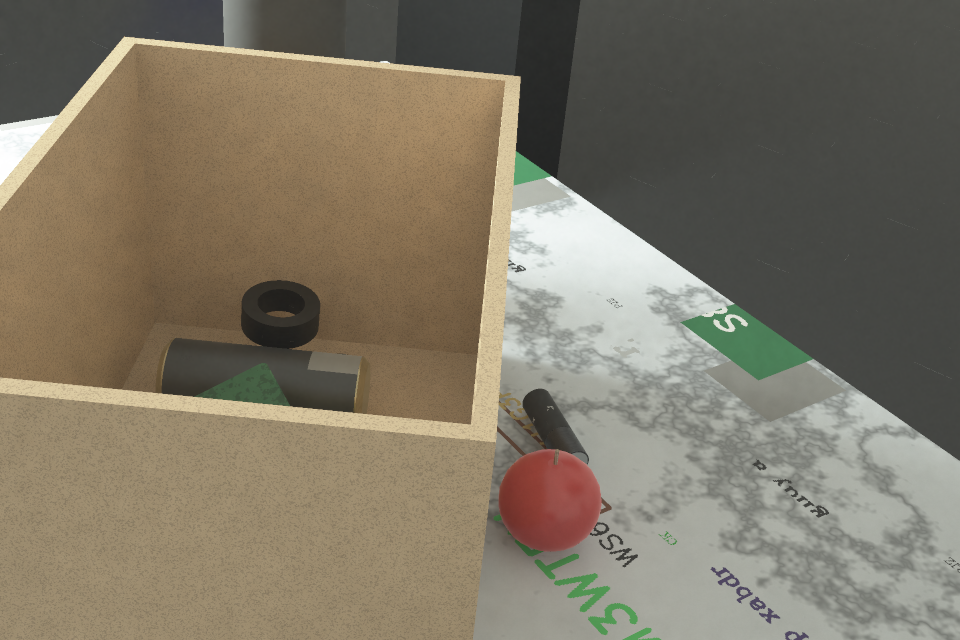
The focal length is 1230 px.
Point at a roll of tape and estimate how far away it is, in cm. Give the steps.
Location: (280, 327)
Edge pixels: (241, 310), (318, 317)
Size in pixels = sqrt((318 - 241)^2 + (317 - 310)^2) = 77 px
Real size ≈ 5.2 cm
Distance = focal length * real size / size in pixels = 1230 * 5.2 / 77 = 83.1 cm
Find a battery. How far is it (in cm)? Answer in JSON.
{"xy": [552, 424], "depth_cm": 82.5}
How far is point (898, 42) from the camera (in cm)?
357.2
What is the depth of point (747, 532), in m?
0.781
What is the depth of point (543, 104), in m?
2.365
